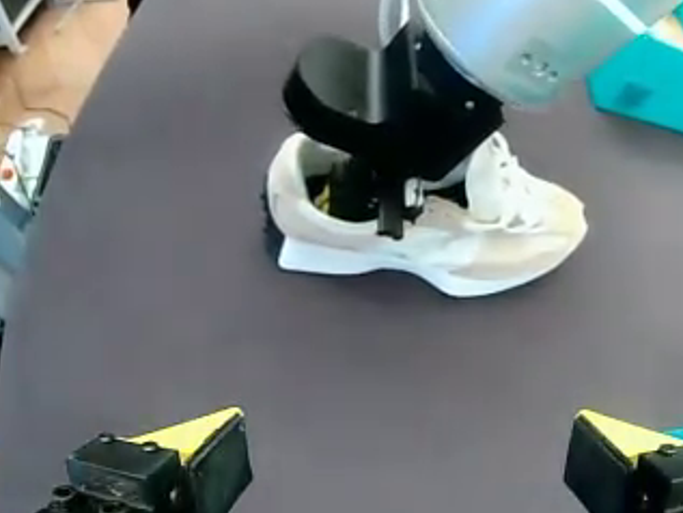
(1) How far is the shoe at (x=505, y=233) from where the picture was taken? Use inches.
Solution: 14
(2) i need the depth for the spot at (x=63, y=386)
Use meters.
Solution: 0.35
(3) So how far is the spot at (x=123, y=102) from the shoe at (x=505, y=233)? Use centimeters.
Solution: 44
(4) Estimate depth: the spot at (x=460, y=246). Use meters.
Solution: 0.35
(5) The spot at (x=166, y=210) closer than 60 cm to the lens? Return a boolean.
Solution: true
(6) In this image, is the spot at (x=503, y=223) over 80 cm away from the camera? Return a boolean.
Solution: false
